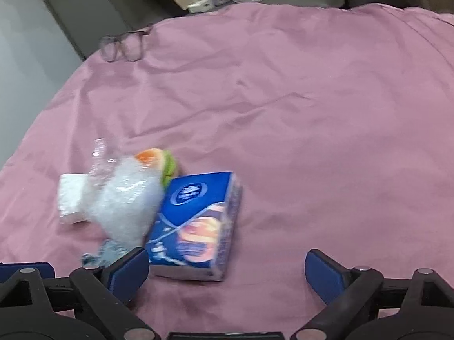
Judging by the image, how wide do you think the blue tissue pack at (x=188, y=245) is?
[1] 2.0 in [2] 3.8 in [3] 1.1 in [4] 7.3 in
1
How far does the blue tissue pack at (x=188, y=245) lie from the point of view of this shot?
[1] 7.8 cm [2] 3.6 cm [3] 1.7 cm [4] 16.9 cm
4
